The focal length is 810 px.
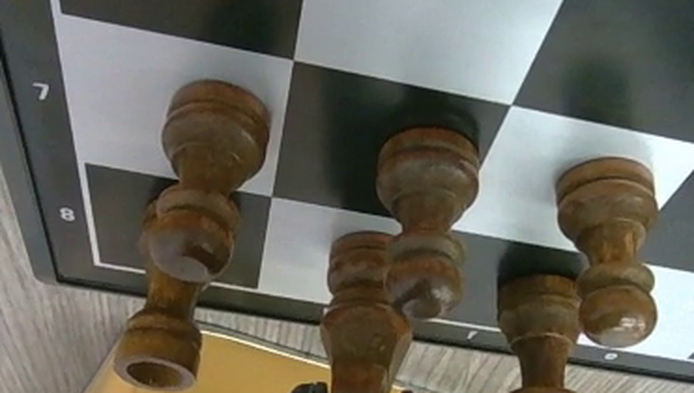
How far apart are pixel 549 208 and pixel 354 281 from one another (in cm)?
3.7

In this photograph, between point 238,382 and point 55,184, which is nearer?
point 55,184

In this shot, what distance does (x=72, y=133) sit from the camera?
132 mm

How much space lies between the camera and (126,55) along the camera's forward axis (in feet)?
0.39

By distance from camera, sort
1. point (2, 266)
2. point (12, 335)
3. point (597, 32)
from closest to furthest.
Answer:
point (597, 32), point (2, 266), point (12, 335)

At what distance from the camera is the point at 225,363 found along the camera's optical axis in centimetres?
21.1

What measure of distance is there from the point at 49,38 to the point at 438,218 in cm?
6.0

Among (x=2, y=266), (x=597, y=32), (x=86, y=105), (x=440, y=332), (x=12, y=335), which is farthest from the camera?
(x=12, y=335)

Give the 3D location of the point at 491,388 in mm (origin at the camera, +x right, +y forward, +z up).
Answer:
(43, 233, -57)

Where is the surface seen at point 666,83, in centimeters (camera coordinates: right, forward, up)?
(4.4, 11.2, 1.5)

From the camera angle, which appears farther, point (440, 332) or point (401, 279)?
point (440, 332)

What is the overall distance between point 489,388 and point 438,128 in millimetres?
132

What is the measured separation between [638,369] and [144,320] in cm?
11.3

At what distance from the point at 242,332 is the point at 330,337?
0.251 ft

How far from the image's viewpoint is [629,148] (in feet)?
0.40

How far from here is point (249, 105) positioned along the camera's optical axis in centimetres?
12.1

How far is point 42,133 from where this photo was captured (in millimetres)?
133

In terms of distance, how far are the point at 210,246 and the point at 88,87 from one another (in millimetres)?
33

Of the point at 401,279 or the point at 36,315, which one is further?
the point at 36,315

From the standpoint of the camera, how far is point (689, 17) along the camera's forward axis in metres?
0.10

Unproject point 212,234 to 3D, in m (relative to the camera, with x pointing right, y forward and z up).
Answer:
(-0.018, 0.109, -0.005)

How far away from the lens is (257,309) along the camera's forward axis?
0.563ft

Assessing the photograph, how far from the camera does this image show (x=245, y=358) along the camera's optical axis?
0.21m
